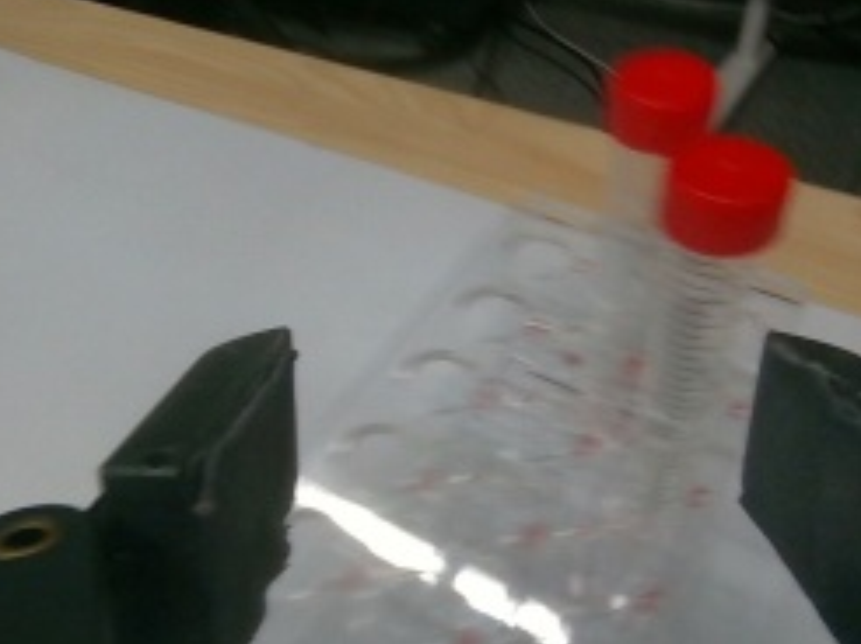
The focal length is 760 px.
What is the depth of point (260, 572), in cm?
8.4
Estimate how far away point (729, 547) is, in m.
0.215
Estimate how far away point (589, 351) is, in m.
0.265
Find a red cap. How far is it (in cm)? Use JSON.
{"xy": [729, 180], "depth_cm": 12.1}
